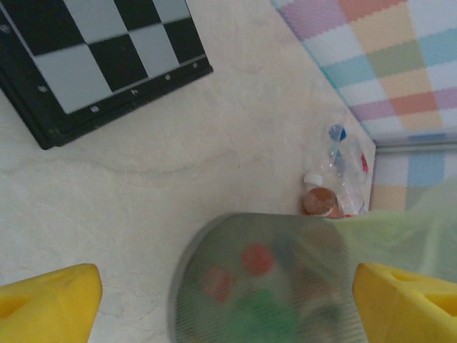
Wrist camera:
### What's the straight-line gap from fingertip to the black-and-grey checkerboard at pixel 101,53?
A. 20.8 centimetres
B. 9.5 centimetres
A

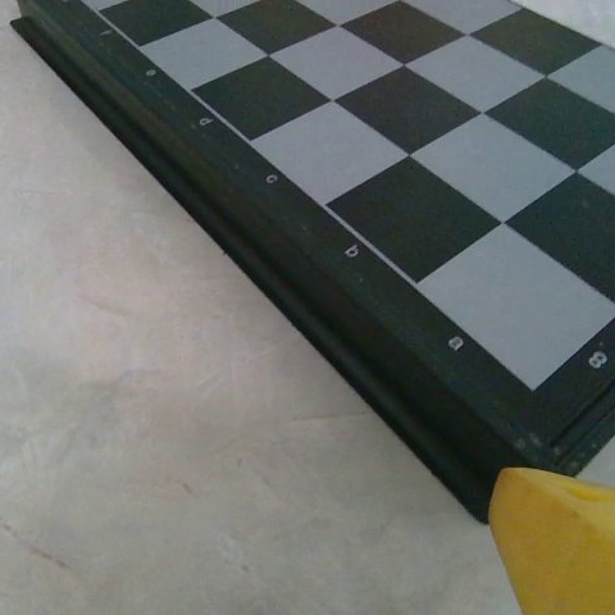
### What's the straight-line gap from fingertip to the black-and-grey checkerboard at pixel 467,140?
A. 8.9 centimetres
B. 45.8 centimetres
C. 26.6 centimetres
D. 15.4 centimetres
D

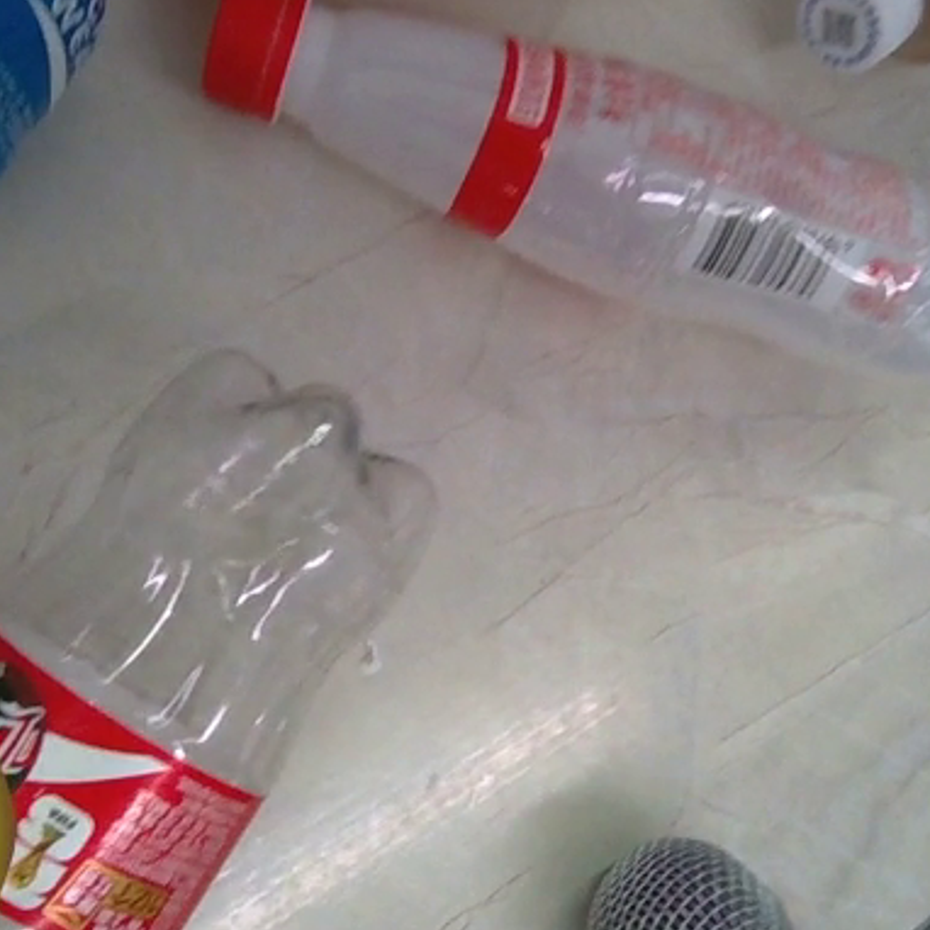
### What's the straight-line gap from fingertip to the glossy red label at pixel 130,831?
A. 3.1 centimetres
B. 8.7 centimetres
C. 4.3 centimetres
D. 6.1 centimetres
B

